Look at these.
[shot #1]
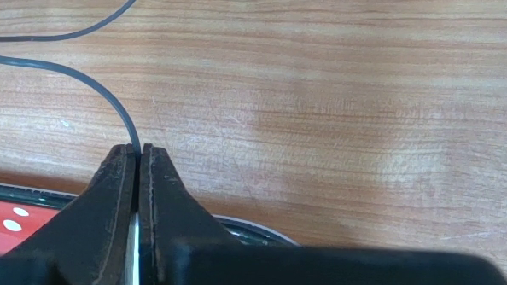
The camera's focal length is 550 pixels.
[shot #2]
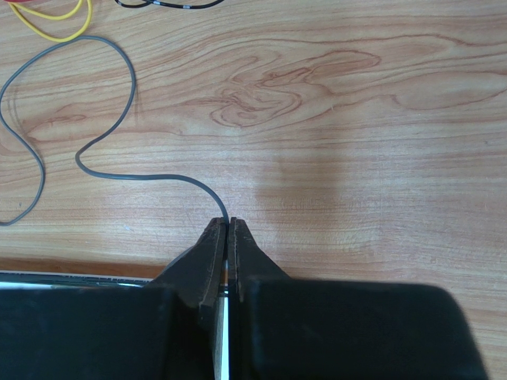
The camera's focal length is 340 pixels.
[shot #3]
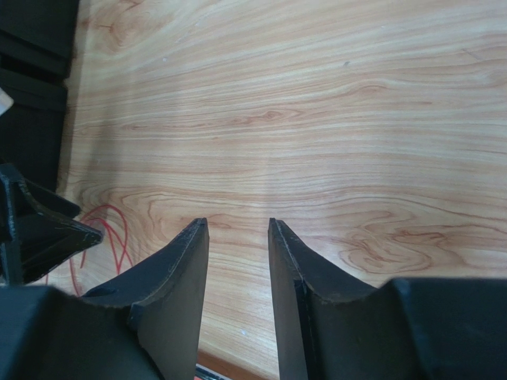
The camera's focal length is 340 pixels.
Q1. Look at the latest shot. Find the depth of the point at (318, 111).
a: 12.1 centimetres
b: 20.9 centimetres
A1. b

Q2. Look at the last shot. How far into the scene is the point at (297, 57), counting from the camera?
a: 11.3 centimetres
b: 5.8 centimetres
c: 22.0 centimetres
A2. c

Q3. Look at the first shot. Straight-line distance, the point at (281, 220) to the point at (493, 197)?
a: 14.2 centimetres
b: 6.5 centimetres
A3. b

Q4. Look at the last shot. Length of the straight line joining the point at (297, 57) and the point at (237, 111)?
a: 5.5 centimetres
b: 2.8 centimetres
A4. a

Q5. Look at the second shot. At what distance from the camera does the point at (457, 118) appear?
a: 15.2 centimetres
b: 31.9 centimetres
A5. a

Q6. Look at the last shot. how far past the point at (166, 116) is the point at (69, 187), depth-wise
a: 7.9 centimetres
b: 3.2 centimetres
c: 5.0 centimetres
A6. a

